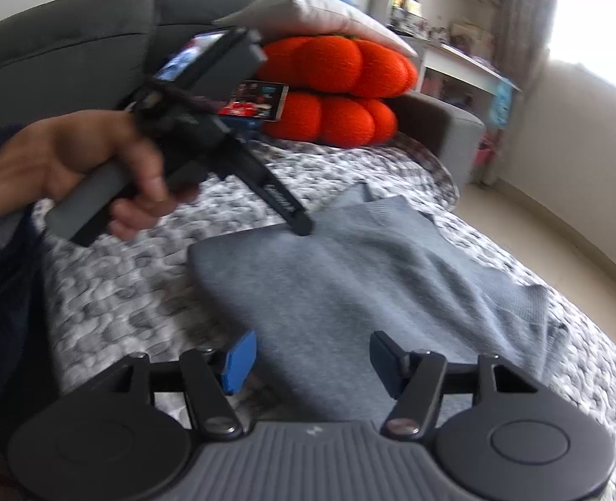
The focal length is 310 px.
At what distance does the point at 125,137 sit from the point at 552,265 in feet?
5.590

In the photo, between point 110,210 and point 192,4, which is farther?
point 192,4

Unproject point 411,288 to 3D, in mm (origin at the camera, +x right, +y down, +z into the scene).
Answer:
(88, 32, 257)

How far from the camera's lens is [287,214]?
0.754 feet

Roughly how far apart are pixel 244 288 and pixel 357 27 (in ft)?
2.073

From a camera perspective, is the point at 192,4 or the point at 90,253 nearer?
the point at 90,253

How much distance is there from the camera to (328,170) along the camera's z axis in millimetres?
455

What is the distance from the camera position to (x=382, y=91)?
579 mm

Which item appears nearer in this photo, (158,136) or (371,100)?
(158,136)

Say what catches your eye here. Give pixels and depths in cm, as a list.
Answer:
- sweater (352, 284): 24.8 cm

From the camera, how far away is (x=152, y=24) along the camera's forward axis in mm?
612

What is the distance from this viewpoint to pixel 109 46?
56.0 cm

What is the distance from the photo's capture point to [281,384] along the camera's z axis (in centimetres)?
17.5

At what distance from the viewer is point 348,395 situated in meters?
0.169

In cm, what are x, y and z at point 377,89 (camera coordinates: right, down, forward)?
(14.1, -33.1, 57.0)

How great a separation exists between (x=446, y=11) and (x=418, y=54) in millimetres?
842

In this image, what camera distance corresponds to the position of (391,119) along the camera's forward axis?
0.636 m

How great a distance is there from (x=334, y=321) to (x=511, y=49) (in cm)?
216.0
